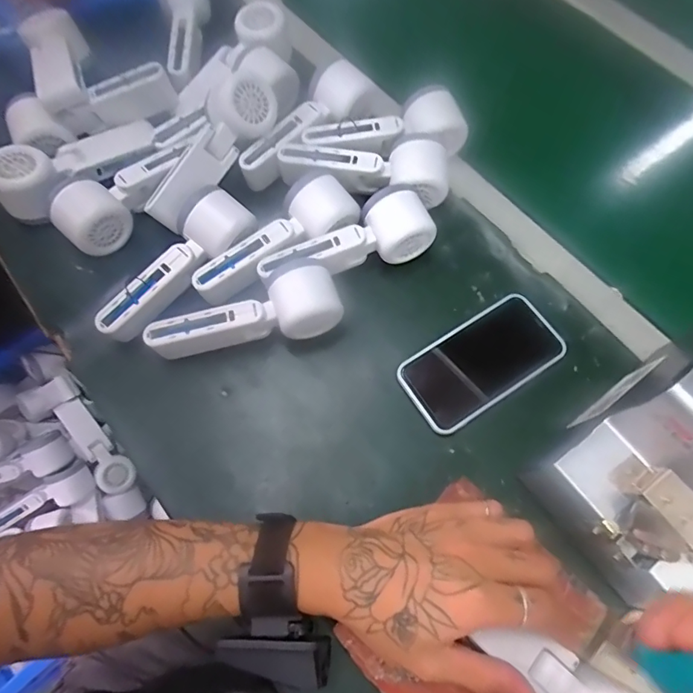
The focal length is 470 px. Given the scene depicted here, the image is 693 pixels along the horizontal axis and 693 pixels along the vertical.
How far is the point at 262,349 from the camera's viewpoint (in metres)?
0.43

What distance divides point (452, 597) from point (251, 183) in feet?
1.31

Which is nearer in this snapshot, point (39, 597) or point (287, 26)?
point (39, 597)

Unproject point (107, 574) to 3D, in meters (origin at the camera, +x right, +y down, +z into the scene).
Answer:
(-0.148, 0.141, 0.291)

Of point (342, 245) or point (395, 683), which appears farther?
point (342, 245)

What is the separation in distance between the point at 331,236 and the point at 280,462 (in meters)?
0.20

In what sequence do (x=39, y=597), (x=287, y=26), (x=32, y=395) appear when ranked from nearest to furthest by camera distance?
(x=39, y=597), (x=287, y=26), (x=32, y=395)

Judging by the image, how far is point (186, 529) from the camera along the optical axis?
31.8 centimetres

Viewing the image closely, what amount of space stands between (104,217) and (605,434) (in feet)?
1.43

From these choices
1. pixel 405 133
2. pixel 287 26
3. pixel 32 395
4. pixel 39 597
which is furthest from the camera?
pixel 32 395

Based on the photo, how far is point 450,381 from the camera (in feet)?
1.36

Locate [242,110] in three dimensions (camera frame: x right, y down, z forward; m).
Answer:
(-0.096, -0.218, 0.435)

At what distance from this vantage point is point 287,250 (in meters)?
0.42

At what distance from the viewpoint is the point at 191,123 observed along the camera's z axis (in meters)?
0.46

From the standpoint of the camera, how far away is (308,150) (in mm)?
446

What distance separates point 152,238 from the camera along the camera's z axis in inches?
18.98

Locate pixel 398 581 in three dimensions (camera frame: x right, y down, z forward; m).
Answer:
(0.031, 0.142, 0.283)

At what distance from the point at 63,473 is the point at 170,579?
0.50 metres

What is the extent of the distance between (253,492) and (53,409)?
1.599 ft

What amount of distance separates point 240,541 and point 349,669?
130 mm

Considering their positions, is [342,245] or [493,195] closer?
[342,245]

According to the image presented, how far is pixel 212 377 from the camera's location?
0.42 m

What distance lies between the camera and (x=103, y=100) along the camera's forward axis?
451 millimetres
